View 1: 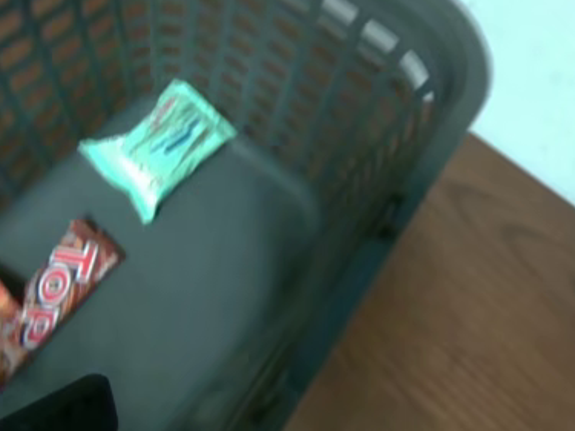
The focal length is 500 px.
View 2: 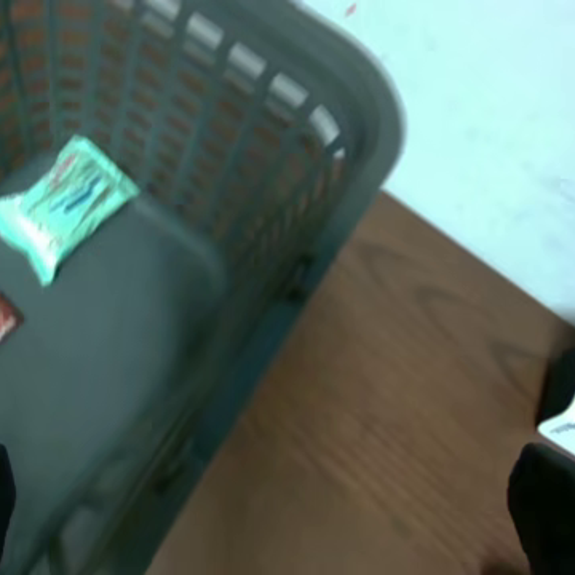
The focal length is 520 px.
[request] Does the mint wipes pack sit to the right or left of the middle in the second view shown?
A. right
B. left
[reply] B
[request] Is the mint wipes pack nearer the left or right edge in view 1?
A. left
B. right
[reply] A
